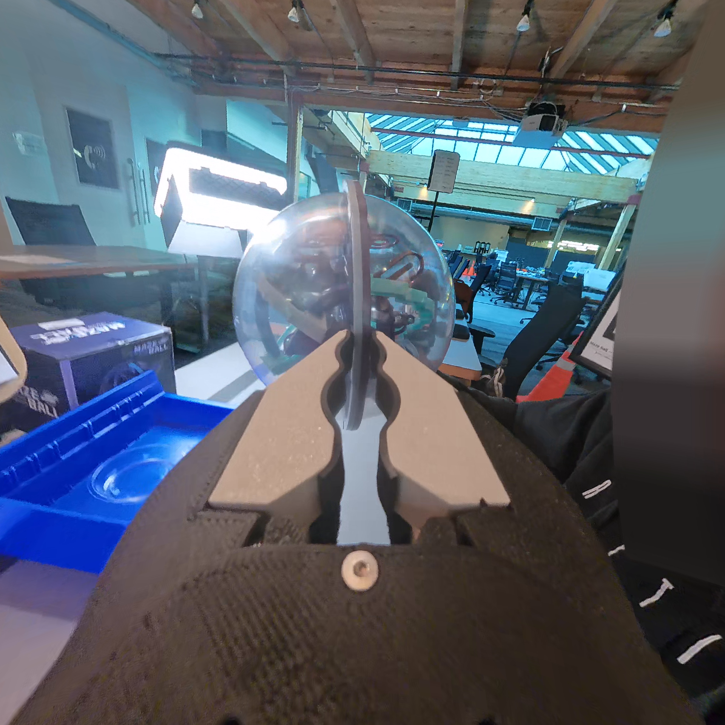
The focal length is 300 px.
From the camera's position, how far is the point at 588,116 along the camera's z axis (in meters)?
4.12

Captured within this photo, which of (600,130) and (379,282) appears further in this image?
(600,130)

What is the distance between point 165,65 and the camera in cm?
434.4

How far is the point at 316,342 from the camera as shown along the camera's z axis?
15.4cm

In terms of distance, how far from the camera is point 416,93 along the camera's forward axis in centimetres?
441.7

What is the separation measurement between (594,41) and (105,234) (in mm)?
6456

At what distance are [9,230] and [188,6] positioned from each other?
3527 millimetres

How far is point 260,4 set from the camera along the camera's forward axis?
3.61 metres

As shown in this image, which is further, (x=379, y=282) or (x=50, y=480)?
(x=50, y=480)

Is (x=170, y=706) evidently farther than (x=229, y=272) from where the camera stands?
No

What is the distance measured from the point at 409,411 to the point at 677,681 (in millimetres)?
322

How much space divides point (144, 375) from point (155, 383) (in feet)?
0.10

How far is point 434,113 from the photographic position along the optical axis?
4532 millimetres

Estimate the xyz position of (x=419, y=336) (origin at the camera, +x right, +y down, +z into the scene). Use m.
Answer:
(0.031, -0.014, 0.164)

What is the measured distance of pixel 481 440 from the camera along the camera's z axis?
7.9 centimetres

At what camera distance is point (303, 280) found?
0.505ft

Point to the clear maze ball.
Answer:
(313, 290)

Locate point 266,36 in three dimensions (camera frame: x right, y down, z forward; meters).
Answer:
(-1.211, -4.130, 3.848)
